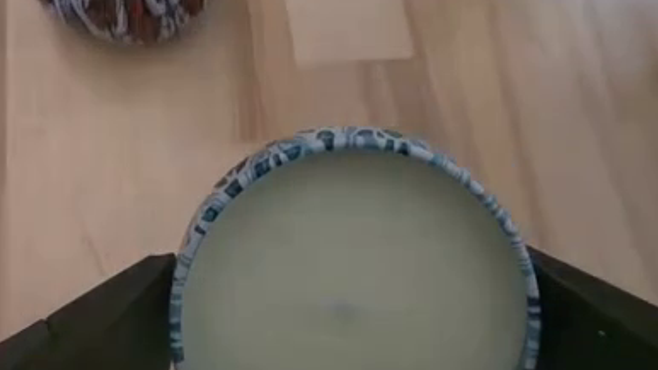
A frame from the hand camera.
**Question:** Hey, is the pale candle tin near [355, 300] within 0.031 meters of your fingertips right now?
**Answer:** yes

